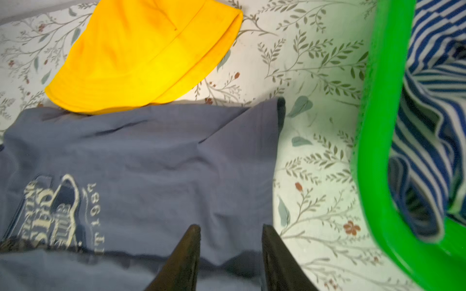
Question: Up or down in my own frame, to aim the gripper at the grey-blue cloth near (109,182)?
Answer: Down.

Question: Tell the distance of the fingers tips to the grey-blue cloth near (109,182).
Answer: 23.9 cm.

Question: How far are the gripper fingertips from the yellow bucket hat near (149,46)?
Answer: 24.5 cm.

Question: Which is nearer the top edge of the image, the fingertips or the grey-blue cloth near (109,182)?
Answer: The grey-blue cloth near (109,182).

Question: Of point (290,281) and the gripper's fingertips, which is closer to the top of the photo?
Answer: The gripper's fingertips.

